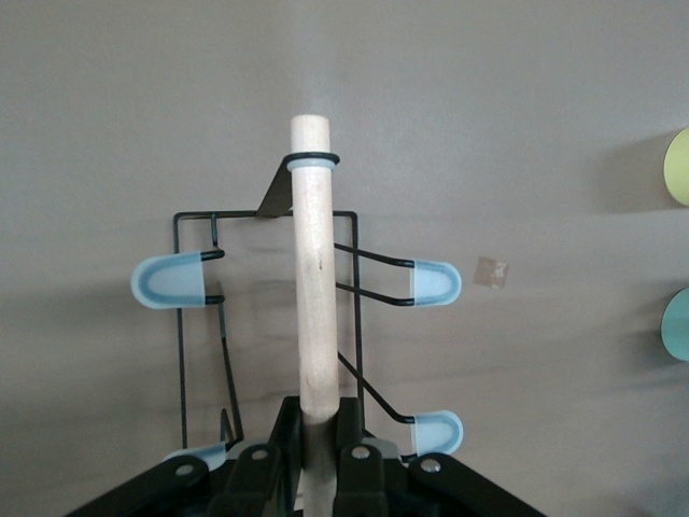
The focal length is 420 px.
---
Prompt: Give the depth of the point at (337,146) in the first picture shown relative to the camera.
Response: Approximately 32.6cm.

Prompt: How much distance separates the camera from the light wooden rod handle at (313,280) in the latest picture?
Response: Approximately 13.5cm.

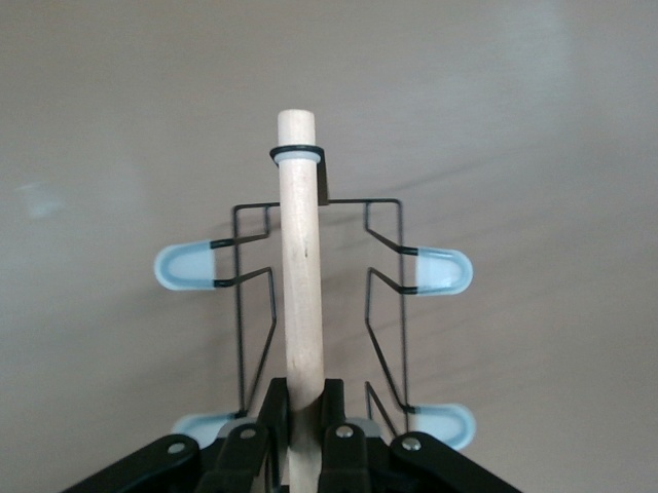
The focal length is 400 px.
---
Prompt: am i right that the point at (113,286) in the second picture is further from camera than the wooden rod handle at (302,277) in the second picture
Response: Yes.

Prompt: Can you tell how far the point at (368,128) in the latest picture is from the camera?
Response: Approximately 38.0cm.

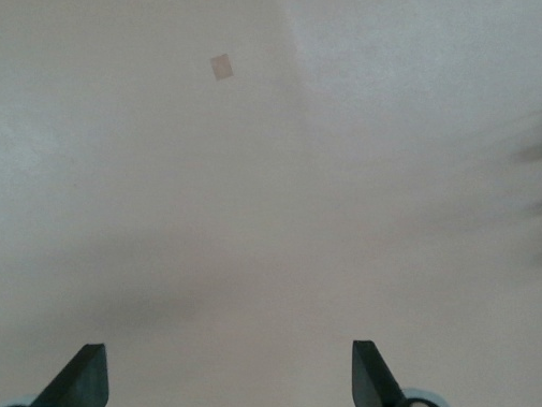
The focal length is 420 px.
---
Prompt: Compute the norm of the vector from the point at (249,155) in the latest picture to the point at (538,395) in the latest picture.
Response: Approximately 55.7cm.

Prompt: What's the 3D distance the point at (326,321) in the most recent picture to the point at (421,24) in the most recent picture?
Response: Approximately 42.7cm.

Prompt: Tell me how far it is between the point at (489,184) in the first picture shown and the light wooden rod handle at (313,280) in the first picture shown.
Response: Approximately 26.6cm.

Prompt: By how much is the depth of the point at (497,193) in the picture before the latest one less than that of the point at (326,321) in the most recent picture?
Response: 20.5cm.

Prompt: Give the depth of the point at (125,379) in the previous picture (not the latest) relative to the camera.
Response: Approximately 38.5cm.

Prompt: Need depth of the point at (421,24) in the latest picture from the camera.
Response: Approximately 54.9cm.

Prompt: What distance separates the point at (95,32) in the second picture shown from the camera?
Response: Approximately 35.0cm.

